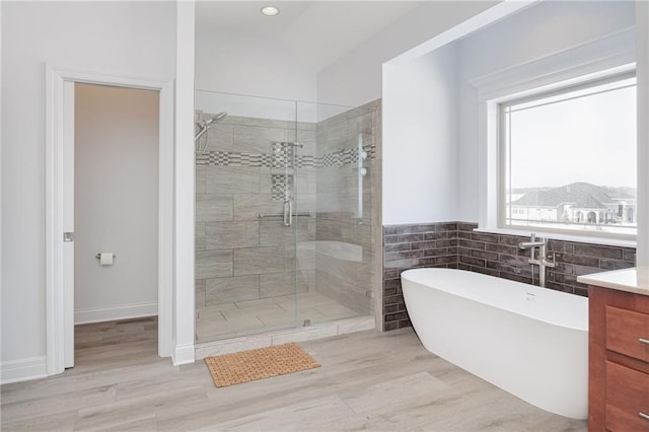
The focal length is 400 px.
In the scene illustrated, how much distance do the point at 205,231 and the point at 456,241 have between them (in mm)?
2424

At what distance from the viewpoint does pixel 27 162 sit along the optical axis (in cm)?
269

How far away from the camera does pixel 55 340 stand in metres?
2.76

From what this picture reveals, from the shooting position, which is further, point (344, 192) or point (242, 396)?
point (344, 192)

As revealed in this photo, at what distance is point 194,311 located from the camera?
9.77 feet

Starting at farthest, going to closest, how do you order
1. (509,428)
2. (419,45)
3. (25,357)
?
(419,45) > (25,357) > (509,428)

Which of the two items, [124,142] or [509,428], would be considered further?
[124,142]

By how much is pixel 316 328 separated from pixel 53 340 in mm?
1943

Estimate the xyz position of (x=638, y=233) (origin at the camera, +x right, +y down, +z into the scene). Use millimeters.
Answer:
(1659, 94, 2109)

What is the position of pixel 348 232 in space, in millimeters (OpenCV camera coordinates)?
(229, 161, 3828)

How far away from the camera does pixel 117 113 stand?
3936mm

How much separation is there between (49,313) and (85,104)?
209 centimetres

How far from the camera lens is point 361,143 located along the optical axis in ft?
12.3

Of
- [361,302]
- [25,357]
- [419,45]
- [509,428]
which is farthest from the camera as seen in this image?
[361,302]

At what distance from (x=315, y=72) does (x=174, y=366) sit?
3451 millimetres

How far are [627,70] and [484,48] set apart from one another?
1.22 metres

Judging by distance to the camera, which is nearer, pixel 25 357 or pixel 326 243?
pixel 25 357

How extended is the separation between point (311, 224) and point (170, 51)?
186 centimetres

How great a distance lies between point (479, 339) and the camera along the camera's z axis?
263 cm

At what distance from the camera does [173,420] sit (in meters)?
2.18

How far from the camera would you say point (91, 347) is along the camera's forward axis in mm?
3234

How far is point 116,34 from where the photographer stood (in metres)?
2.93

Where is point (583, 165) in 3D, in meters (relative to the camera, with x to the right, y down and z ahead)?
(2.01, -0.39, 3.10)
